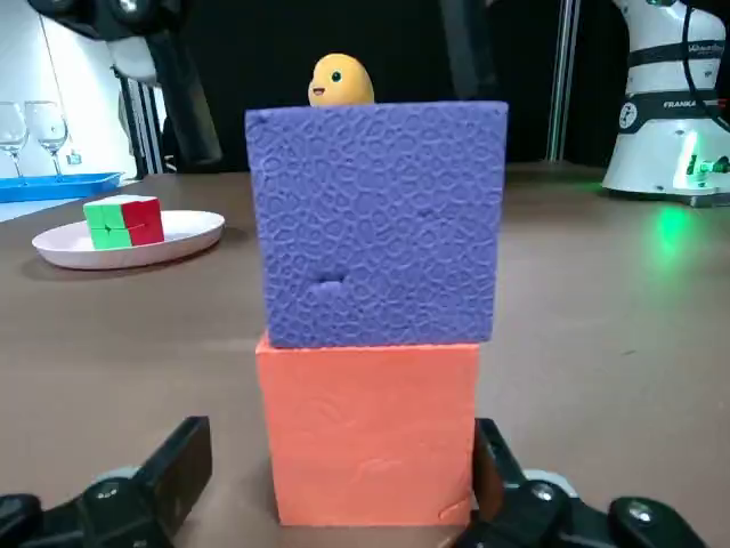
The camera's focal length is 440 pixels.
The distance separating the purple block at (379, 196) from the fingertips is 9 centimetres.
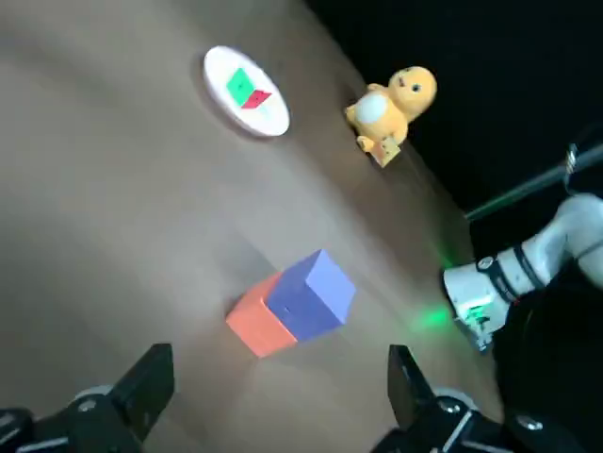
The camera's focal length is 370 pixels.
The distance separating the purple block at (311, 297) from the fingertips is 19 centimetres.
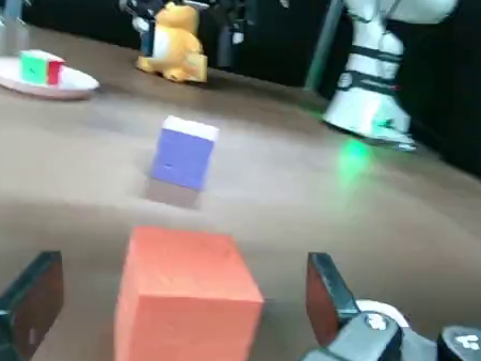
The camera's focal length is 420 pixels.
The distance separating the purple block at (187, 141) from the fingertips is 30 centimetres.
